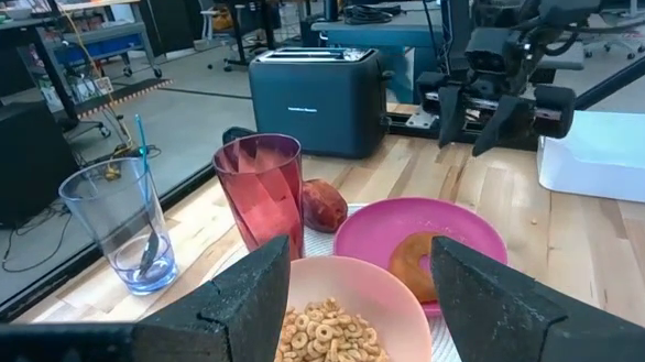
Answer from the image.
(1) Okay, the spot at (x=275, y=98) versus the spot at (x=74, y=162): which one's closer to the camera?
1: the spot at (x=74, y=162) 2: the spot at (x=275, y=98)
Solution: 2
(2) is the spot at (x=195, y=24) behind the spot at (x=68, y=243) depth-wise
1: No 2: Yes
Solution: 2
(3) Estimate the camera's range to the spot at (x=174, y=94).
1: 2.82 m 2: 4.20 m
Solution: 2
